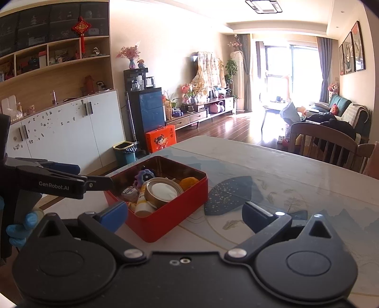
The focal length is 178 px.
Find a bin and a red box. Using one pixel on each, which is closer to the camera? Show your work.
Bin: at (125, 152), depth ~ 200.7 cm
Red box: at (166, 225), depth ~ 31.0 cm
Comparison: 31.0 < 200.7
Closer to the camera: red box
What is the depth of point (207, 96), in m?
3.61
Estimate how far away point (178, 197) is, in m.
0.32
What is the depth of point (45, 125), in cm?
137.1
